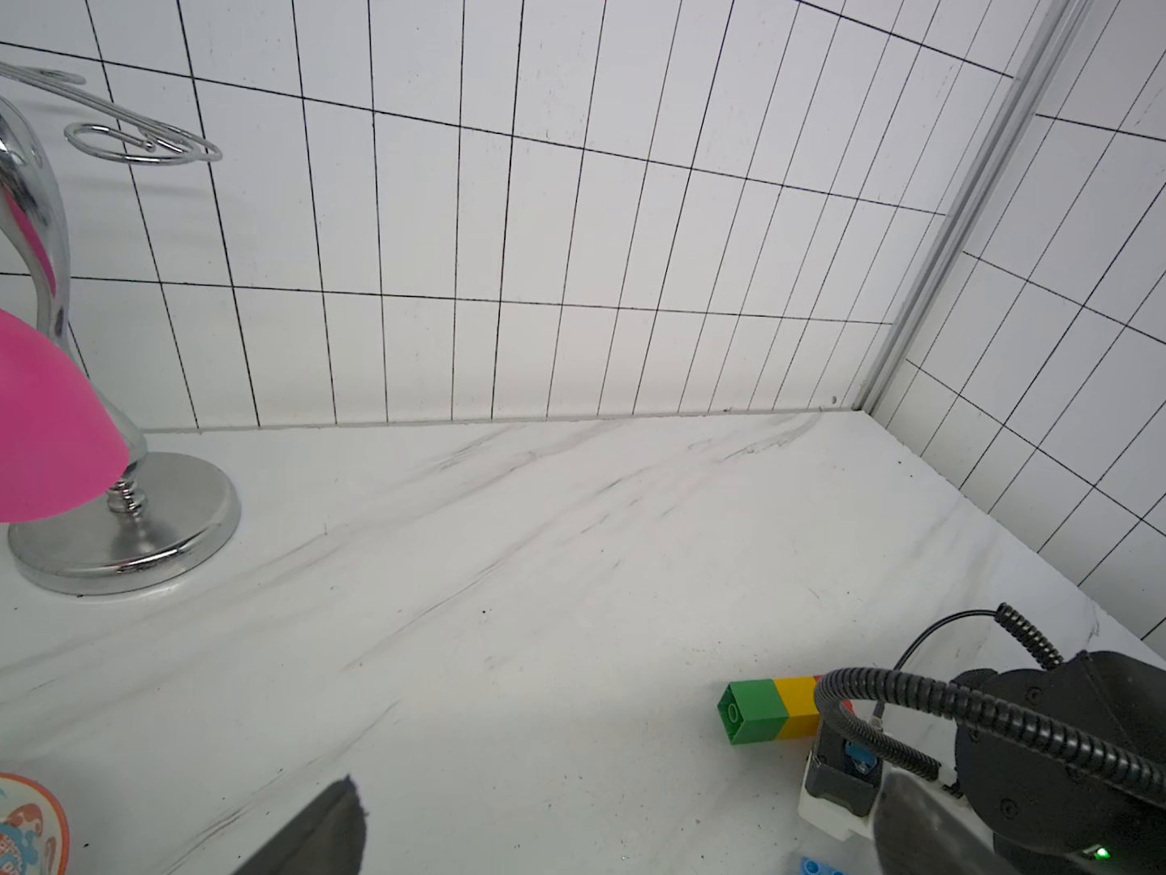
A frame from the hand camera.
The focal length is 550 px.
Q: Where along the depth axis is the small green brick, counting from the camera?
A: around 40.7 centimeters
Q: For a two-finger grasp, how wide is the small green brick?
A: around 4.8 centimeters
